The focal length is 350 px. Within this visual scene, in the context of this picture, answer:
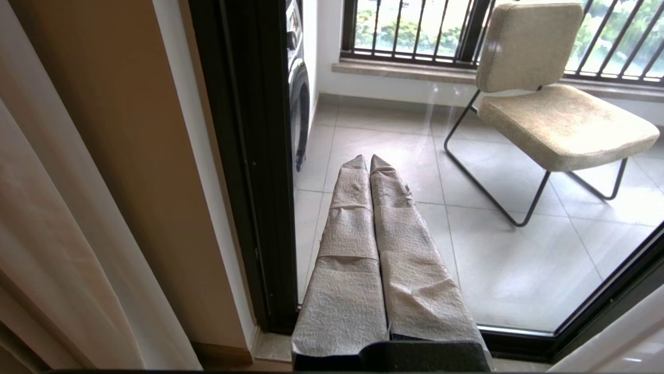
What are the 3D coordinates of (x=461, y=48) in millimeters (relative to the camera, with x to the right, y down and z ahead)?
(766, -809, 2066)

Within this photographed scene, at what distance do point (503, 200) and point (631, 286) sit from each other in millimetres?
889

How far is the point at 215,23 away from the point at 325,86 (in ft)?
5.565

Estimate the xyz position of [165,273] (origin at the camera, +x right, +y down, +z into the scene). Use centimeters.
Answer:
(-38.2, 20.0, 81.1)

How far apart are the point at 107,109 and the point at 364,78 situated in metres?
1.760

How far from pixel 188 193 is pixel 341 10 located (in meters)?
1.620

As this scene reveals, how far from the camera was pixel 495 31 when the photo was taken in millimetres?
1524

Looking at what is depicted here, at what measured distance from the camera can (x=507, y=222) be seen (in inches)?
63.71

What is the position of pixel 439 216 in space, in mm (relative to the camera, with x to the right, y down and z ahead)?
(501, 141, 1626)

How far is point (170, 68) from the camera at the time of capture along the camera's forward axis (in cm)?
47.8

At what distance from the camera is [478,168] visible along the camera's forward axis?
1.867 meters

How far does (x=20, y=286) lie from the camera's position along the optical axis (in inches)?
22.81

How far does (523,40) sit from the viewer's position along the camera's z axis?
1.576 metres

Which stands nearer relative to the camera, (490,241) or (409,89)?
(490,241)

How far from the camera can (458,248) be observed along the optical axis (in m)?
1.499

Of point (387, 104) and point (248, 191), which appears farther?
point (387, 104)

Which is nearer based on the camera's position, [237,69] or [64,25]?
[64,25]

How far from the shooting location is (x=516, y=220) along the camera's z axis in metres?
1.602

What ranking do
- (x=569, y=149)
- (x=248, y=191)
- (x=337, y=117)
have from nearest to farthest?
(x=248, y=191) < (x=569, y=149) < (x=337, y=117)

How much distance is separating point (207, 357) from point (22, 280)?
65.9 cm

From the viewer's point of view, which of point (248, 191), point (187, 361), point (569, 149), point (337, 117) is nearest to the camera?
point (248, 191)

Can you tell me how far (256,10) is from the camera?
0.551 meters

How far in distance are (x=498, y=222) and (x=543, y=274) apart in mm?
297
